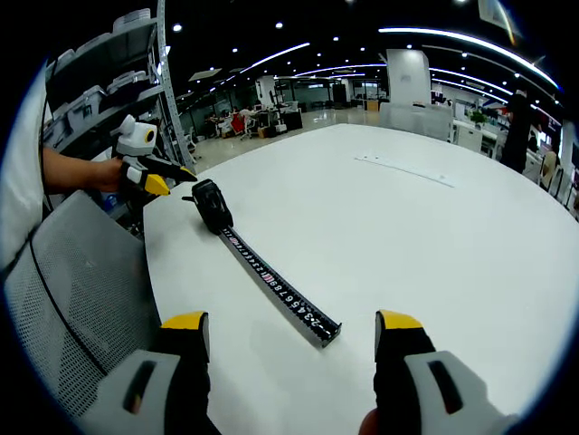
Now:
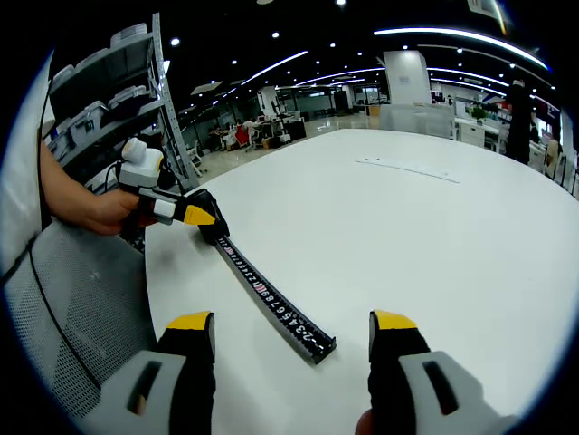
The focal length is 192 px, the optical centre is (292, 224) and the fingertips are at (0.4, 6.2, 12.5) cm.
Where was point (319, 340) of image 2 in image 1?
[326, 325]
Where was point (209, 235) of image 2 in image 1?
[213, 224]
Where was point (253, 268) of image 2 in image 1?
[260, 259]
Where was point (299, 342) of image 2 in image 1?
[308, 327]
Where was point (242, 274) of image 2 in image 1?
[250, 264]
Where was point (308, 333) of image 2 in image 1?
[315, 320]
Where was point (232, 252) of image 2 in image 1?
[238, 243]
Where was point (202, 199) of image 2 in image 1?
[207, 190]
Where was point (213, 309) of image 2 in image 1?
[211, 305]
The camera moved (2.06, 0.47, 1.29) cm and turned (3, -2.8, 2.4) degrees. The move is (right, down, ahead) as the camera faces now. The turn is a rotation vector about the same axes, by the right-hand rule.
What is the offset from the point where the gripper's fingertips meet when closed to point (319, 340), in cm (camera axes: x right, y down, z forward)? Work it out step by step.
Match in image 1: (326, 325)
Lens distortion: noticeable, but triangulation still works here
Without the rotation = (326, 325) rotated by (-3, 2.8, -2.4) degrees = (342, 338)
Disparity in x = 342 − 319 = 23 px
Pixels from centre = 342 − 292 = 50 px
Depth = (focal length × move right − pixels from centre × move ahead) ÷ disparity = (192 × 2.06 − 50 × 1.29) ÷ 23 = (395.52 − 64.5) ÷ 23 = 331.02 ÷ 23 = 14.4 cm
Right of the camera ≈ 2.4 cm
Down from the camera ≈ 10.1 cm
From the fingertips = (right, down, depth) − fingertips = (2.4, 10.1, 14.4) − (0.4, 6.2, 12.5) = (2.0, 3.9, 1.9) cm
If I closed now, would that point be between the fingertips? no
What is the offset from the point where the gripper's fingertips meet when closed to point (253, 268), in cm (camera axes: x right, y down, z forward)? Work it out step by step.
Match in image 1: (260, 259)
Lens distortion: small
Without the rotation = (260, 259) rotated by (-3, 2.8, -2.4) degrees = (271, 270)
Disparity in x = 271 − 253 = 18 px
Pixels from centre = 271 − 292 = -21 px
Depth = (focal length × move right − pixels from centre × move ahead) ÷ disparity = (192 × 2.06 − (-21) × 1.29) ÷ 18 = (395.52 − (-27.09)) ÷ 18 = 422.61 ÷ 18 = 23.5 cm
Right of the camera ≈ -4.9 cm
Down from the camera ≈ 5.6 cm
From the fingertips = (right, down, depth) − fingertips = (-4.9, 5.6, 23.5) − (0.4, 6.2, 12.5) = (-5.3, -0.6, 11.0) cm
If I closed now, would that point be between the fingertips? no
